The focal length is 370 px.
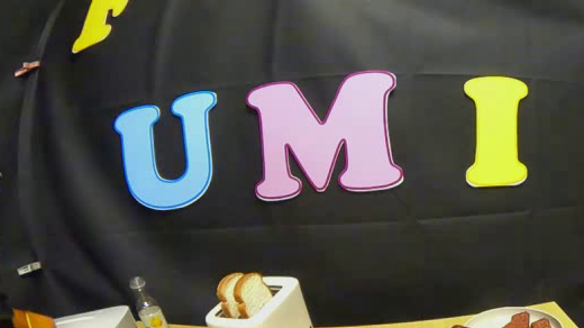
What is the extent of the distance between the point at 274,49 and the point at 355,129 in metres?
0.306

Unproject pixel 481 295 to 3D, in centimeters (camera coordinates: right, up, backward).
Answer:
(45.5, -38.2, -75.0)

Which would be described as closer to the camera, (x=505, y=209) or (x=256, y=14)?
(x=505, y=209)

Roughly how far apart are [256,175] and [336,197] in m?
0.201

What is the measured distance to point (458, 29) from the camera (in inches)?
30.07

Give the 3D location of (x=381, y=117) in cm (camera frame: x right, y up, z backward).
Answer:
(19.9, 12.1, -80.0)

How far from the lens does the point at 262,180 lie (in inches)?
33.75

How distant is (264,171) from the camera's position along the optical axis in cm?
85.6

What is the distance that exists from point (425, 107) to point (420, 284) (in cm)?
48.6

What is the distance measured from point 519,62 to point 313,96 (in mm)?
515

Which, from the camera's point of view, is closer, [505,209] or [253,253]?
[505,209]

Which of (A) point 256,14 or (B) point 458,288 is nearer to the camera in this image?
(B) point 458,288

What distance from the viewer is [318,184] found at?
83.1 centimetres

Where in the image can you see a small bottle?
(148, 313)

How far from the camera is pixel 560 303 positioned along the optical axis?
70.3cm

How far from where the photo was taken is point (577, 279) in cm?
69.3

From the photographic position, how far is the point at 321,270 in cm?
83.3

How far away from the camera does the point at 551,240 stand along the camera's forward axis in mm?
712
